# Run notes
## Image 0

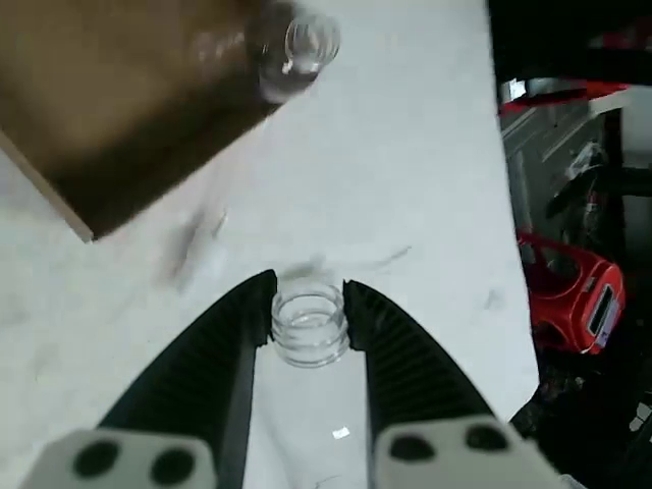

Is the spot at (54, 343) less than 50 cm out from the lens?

yes

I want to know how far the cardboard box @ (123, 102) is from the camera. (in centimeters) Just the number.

24.2

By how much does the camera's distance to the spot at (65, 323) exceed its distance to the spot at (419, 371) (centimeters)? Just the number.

14.7

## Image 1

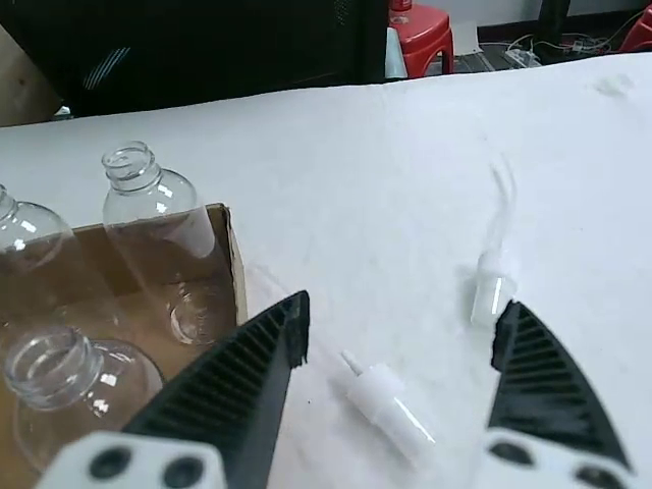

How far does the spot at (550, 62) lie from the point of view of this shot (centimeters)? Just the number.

176.7

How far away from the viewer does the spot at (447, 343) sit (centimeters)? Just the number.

23.9

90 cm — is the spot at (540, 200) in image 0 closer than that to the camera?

no

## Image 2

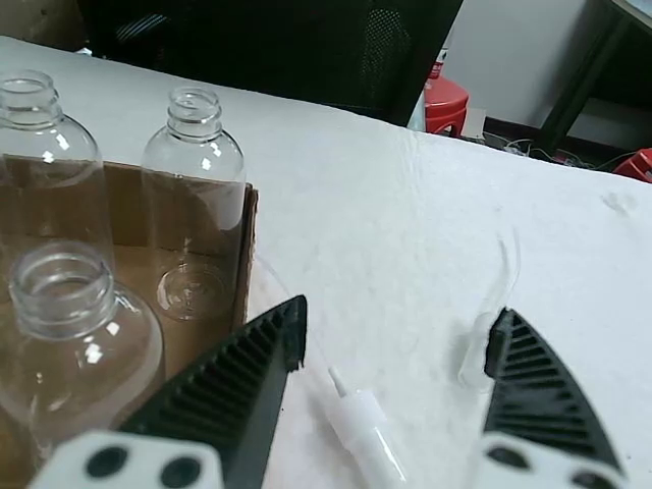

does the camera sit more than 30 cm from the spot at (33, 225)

no

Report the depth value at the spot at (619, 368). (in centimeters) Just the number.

26.6

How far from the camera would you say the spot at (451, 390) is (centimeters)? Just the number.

23.2

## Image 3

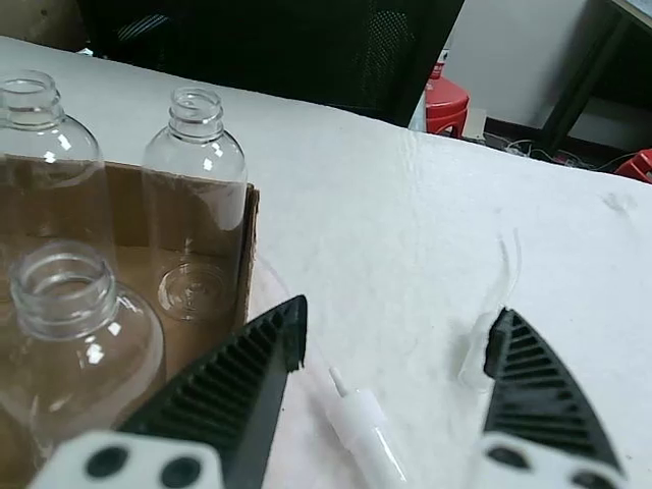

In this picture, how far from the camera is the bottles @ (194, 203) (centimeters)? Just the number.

17.9

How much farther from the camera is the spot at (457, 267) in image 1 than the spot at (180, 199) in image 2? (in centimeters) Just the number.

9.7

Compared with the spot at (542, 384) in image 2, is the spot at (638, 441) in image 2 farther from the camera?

yes

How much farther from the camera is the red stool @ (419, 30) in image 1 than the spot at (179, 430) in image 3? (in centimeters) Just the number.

116.3

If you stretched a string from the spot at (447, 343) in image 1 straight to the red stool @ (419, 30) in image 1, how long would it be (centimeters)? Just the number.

119.7

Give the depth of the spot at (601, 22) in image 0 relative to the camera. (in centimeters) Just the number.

45.0

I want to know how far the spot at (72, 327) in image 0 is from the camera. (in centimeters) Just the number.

24.9

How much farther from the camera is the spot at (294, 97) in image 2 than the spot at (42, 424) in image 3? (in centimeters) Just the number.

44.7

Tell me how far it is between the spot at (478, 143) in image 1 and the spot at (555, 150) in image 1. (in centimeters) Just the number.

5.7

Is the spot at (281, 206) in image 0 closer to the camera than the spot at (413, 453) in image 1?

no

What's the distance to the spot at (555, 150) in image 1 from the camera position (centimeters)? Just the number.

35.0

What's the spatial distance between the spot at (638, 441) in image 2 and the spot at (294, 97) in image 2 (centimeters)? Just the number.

47.4

